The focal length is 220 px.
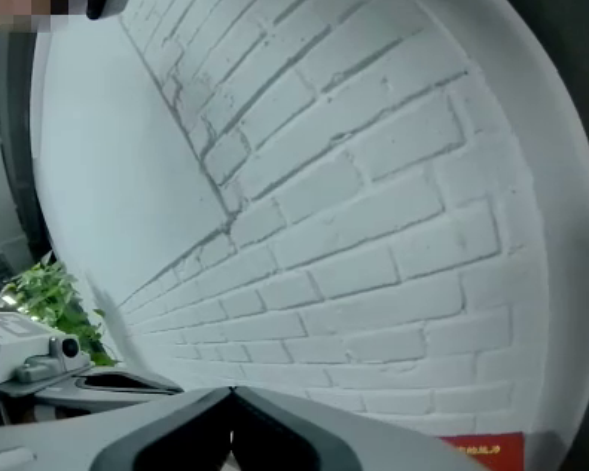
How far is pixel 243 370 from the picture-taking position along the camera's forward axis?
489 mm

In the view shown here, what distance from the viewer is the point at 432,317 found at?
0.270m

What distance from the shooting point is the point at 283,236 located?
1.143 ft

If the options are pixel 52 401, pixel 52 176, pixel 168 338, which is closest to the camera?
pixel 52 401

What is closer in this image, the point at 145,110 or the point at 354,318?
the point at 354,318

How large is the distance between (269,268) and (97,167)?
0.716m

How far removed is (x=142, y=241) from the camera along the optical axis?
0.557 meters

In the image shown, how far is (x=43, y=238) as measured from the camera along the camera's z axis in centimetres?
197.2

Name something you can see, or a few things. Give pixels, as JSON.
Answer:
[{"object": "red panel", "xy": [488, 455]}]

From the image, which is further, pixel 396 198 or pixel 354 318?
pixel 354 318

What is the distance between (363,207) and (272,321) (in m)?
0.260

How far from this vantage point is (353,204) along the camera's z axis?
29.1 cm

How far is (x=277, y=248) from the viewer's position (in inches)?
14.15

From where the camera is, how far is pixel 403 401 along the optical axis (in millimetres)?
307

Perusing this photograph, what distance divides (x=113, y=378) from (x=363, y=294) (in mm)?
312

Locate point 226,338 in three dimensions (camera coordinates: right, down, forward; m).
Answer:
(-0.158, 0.247, 0.486)

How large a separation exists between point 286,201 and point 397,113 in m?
0.179

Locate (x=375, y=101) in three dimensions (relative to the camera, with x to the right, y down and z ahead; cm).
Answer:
(9.5, -15.2, 24.7)
